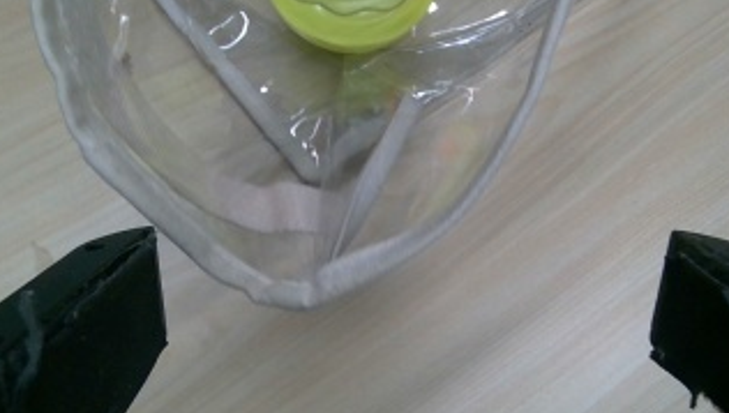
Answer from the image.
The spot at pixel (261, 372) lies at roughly 229 millimetres from the camera.
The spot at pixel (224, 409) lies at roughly 224 millimetres from the camera.
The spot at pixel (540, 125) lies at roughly 274 millimetres from the camera.
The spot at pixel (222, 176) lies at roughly 255 millimetres from the camera.
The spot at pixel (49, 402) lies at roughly 61 millimetres from the camera.
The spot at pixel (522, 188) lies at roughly 263 millimetres from the camera.
